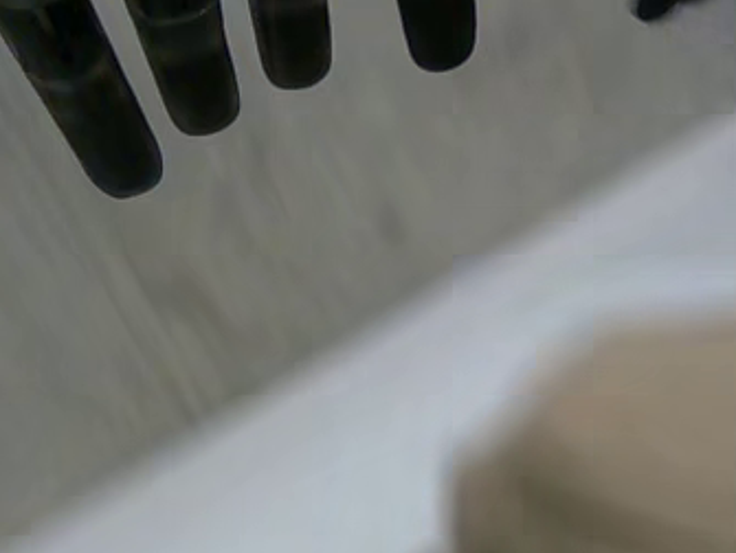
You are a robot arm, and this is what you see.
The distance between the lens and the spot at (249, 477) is 53 cm.
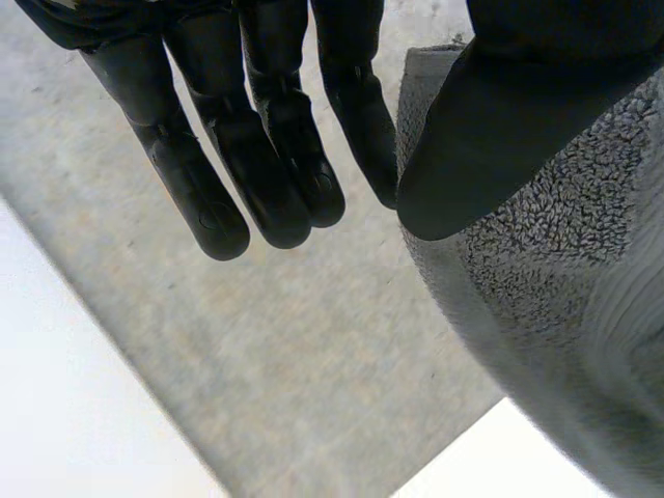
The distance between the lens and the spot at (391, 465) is 63 cm.
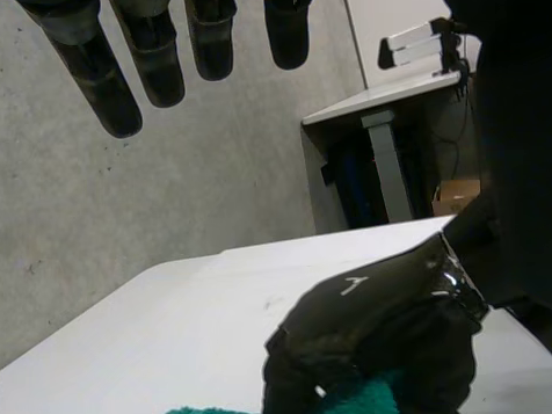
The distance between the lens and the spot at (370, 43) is 241 cm.
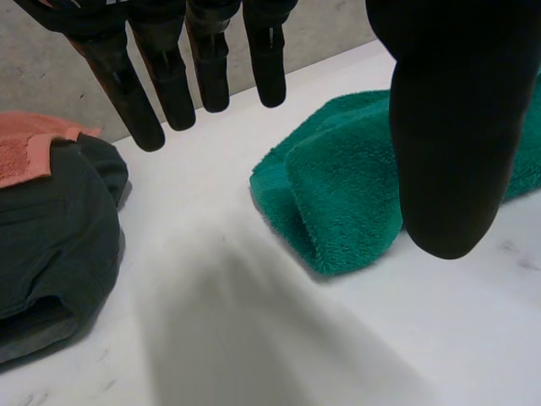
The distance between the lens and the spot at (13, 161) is 27 cm.
